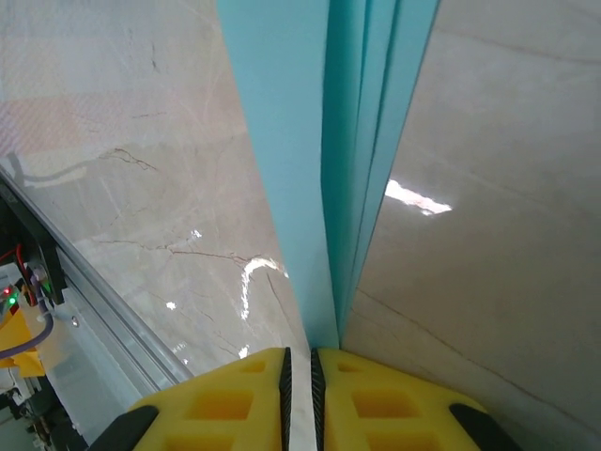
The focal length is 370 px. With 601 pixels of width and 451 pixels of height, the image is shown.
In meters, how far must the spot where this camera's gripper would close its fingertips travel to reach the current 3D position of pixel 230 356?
0.048

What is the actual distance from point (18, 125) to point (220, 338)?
0.217 meters

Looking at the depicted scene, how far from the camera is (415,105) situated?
57mm

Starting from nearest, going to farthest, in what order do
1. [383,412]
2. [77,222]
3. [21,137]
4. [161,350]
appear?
[383,412]
[161,350]
[77,222]
[21,137]

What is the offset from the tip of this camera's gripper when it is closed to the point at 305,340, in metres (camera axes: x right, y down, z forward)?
(0.001, -0.005, 0.005)

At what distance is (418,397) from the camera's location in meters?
0.066

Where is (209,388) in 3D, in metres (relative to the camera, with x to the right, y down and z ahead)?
(-0.016, 0.031, 0.070)

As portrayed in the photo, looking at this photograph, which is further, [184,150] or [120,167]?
[120,167]

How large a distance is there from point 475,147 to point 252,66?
48 millimetres

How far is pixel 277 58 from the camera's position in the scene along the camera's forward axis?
2.81 inches

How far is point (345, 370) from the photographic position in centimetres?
7.6

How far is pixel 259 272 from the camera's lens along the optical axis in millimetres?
102

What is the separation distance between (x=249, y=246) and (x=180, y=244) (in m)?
0.040

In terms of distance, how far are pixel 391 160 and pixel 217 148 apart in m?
0.051

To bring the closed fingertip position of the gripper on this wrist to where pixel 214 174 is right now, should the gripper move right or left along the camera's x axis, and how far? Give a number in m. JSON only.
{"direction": "left", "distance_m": 0.024}

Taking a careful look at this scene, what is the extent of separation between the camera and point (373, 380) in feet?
0.234

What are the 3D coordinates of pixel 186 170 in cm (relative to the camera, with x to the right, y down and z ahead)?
(-3.3, -1.7, 11.0)

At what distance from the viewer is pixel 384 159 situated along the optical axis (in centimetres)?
6.3

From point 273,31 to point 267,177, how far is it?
0.098 ft

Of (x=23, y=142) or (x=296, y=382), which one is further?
(x=23, y=142)

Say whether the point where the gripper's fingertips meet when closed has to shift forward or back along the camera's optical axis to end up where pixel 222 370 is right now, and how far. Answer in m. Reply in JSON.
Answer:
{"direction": "back", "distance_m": 0.017}

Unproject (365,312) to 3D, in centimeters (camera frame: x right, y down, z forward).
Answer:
(1.5, 1.8, 7.9)

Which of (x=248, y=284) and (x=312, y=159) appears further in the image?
(x=248, y=284)

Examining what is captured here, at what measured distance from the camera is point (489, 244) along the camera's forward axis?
0.183 ft

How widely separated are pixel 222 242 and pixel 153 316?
9.0cm

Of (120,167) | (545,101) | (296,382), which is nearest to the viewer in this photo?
(545,101)

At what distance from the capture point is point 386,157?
0.062 meters
